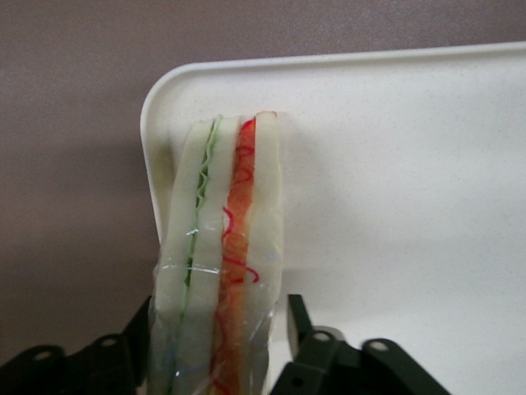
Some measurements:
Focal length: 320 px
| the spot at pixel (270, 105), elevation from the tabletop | 0.0 centimeters |
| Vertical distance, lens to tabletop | 18.2 centimeters |
